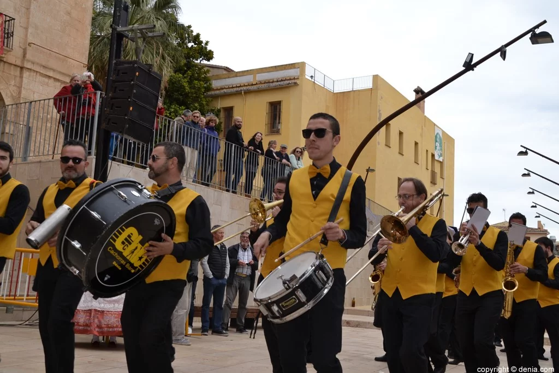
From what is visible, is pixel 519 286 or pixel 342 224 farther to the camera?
pixel 519 286

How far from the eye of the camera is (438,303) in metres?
7.66

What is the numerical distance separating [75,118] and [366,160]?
73.2 feet

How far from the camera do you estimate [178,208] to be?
4762 millimetres

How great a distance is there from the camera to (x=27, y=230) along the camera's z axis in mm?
4852

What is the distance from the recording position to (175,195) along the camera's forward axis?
4.85 metres

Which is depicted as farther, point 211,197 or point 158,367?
point 211,197

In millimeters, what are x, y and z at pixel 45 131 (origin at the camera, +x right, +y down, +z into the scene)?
(-5027, -1182, 13312)

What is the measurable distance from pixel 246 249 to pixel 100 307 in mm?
4947

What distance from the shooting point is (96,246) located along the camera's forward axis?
405 centimetres

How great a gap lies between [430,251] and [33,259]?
8.15 m

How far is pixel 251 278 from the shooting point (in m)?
13.9

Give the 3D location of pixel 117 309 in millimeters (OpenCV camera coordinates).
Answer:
(-2295, 1736, 8773)

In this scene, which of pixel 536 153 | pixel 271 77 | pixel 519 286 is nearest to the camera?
pixel 519 286

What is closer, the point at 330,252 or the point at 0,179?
the point at 330,252

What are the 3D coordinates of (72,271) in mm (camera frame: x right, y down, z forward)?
(-1460, 600, 4375)

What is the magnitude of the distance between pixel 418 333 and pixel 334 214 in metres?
1.66

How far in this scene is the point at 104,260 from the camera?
4.16 m

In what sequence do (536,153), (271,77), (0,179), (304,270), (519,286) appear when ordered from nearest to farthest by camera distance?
(304,270)
(0,179)
(519,286)
(536,153)
(271,77)

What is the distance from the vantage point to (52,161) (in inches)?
504

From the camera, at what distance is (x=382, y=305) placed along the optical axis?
233 inches

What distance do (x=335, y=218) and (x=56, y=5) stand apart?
55.0 feet

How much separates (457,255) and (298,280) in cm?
408
